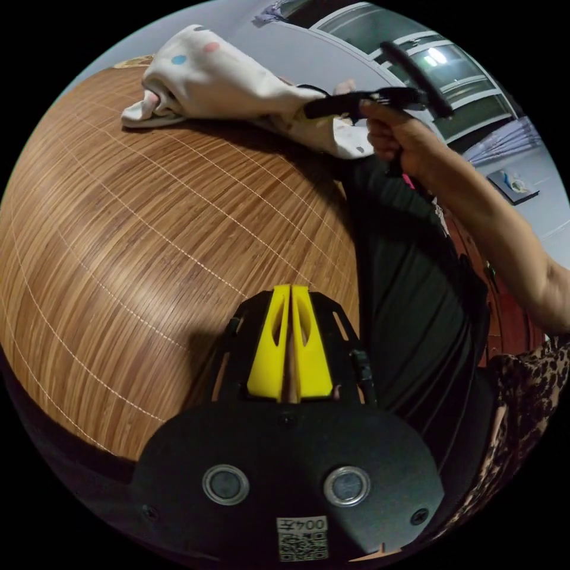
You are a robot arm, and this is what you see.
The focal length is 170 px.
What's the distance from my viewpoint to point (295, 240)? 0.281 metres
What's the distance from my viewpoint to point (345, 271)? 0.345 metres
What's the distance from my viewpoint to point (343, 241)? 0.366 metres
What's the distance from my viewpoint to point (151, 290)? 0.150 metres
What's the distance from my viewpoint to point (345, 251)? 0.363 metres
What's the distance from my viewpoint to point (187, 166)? 0.193 metres
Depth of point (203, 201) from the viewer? 0.202 metres
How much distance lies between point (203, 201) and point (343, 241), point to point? 0.297 metres
